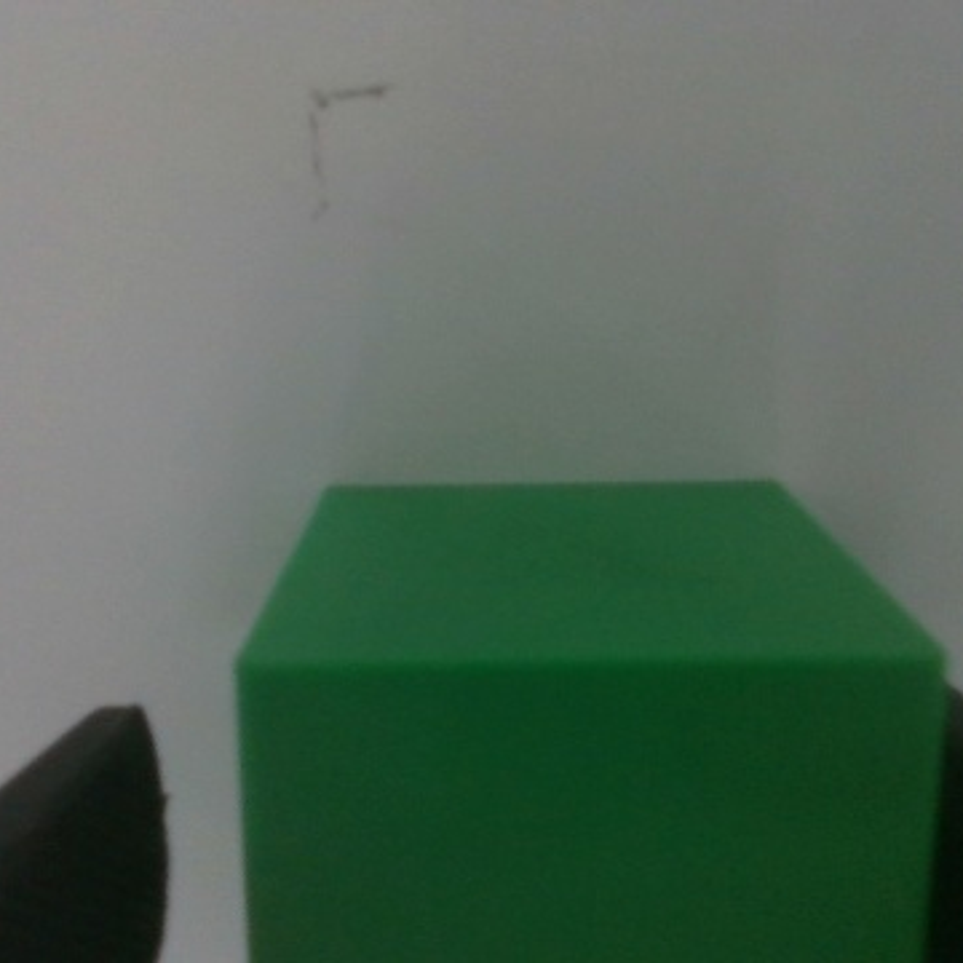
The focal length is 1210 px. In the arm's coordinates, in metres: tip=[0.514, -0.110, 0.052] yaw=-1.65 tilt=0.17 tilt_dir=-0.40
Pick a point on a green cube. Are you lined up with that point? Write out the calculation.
Green cube: at (587, 710)
Where the gripper would land: (529, 796)
Offset right in the image ≈ 0.003 m
Offset up in the image ≈ 0.016 m
Image right, in the arm's axes = (cos(yaw), sin(yaw)) = (cos(-1.65), sin(-1.65)) = (-0.079, -0.997)
Image up, in the arm's axes = (-sin(yaw), cos(yaw)) = (0.997, -0.079)
Move = offset right * image right + offset up * image up = 0.003 * (-0.079, -0.997) + 0.016 * (0.997, -0.079) = (0.016, -0.004) m
Target = tip + move = (0.514, -0.110) + (0.016, -0.004) = (0.530, -0.114) m
Length of the move = sqrt(0.016^2 + (-0.004)^2) = 0.016 m
Lined up (within 0.02 m)? 0.016 < 0.02, so yes
